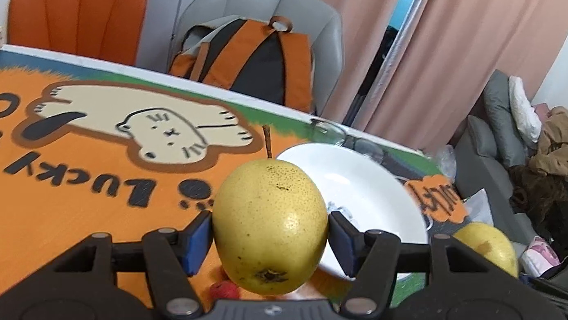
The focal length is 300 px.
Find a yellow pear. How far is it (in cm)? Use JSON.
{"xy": [269, 208], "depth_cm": 12.6}
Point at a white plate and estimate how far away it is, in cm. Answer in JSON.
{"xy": [348, 179], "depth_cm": 39.6}
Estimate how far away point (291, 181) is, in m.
0.14
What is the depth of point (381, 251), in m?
0.09
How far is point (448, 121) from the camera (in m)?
1.85
